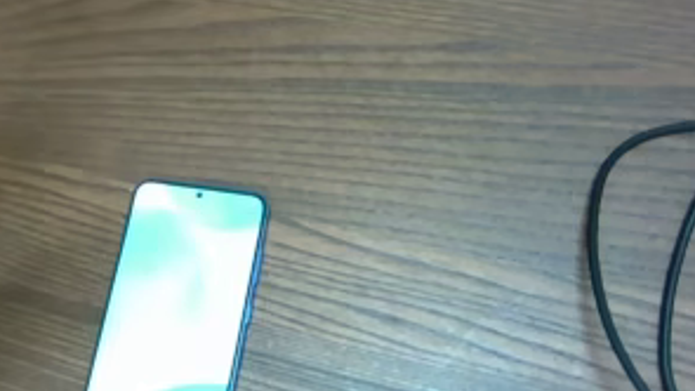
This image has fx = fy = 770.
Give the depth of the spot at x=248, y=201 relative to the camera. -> 401 mm
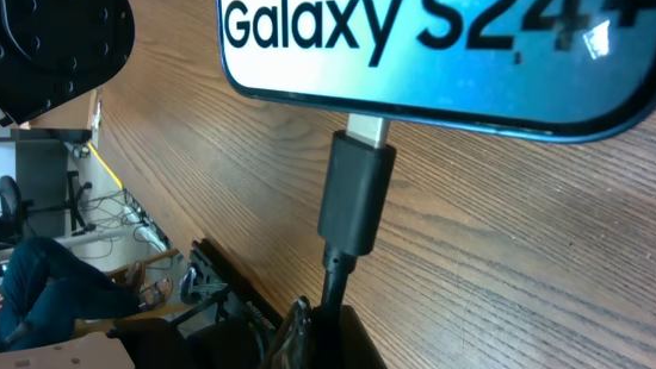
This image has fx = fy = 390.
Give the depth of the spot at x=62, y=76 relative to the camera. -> 159 mm
